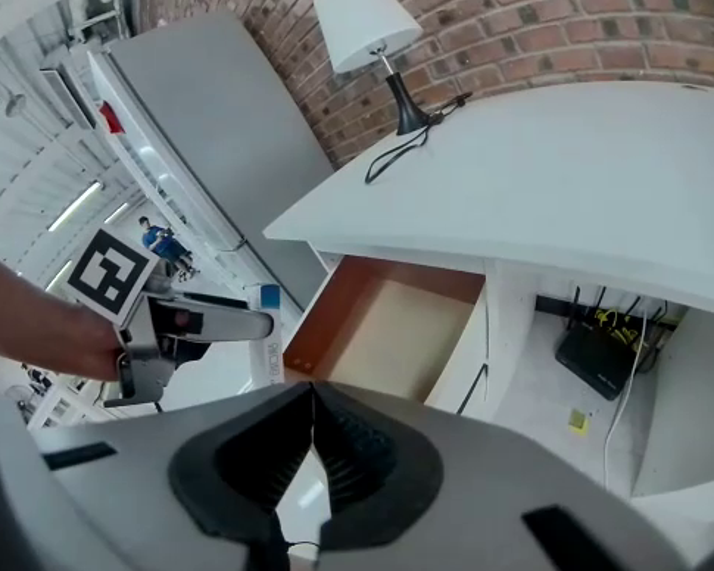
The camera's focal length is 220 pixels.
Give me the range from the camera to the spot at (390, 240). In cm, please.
17.6
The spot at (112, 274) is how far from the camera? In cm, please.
10.6
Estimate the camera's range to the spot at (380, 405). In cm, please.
8.1
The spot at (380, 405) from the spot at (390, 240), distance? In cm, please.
12.7
